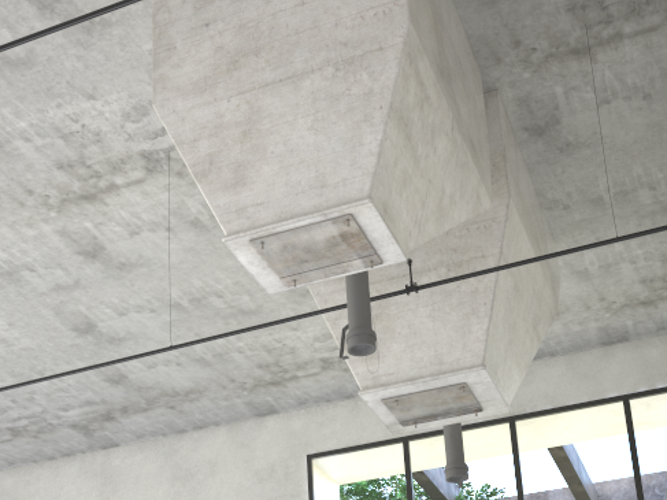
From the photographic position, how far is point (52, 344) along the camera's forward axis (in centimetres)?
1535

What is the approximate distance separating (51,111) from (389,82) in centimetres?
432

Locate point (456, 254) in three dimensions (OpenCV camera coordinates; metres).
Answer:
(1.09, 0.05, 11.00)

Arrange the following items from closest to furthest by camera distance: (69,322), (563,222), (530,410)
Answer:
(563,222) < (69,322) < (530,410)

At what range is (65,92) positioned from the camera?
11280 millimetres

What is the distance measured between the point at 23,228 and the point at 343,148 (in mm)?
5899

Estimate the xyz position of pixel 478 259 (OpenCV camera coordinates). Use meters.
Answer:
(1.27, 0.10, 10.89)

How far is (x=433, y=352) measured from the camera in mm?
10607

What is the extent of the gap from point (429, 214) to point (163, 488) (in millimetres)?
9936

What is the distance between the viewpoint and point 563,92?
38.8 ft

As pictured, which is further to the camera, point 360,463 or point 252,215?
point 360,463

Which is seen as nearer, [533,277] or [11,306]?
[533,277]

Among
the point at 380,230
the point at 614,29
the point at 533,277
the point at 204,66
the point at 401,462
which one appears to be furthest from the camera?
the point at 401,462

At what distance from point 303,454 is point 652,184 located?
21.2 ft

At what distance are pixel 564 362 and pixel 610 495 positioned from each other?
18.9 metres

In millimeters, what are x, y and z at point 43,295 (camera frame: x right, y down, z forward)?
(-3442, 515, 14285)

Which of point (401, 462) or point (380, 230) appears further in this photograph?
point (401, 462)

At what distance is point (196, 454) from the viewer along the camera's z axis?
698 inches

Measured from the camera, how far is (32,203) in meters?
12.7

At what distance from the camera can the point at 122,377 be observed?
1629 centimetres

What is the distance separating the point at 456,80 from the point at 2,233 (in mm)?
5626

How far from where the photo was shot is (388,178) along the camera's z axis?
828 cm

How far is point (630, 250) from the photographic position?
46.9ft
